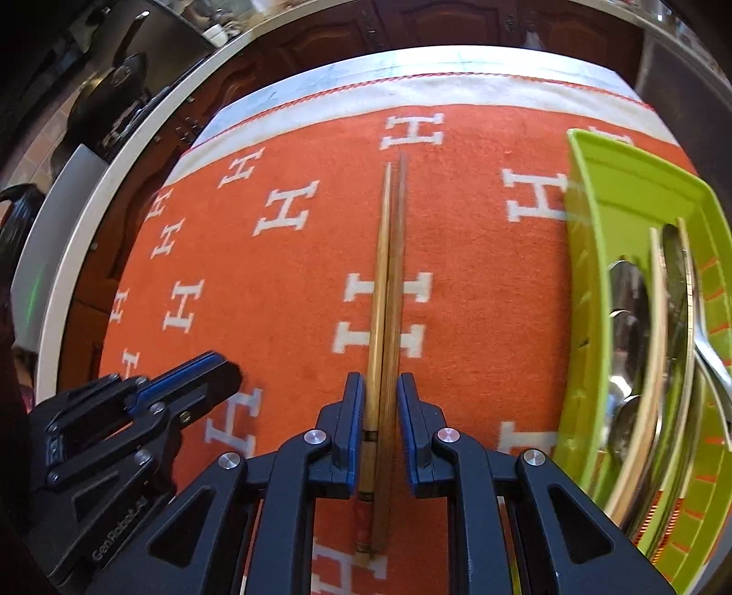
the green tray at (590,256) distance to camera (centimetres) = 9
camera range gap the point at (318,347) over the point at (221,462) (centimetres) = 9
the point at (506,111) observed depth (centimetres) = 17
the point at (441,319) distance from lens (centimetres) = 14
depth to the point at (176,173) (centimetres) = 31
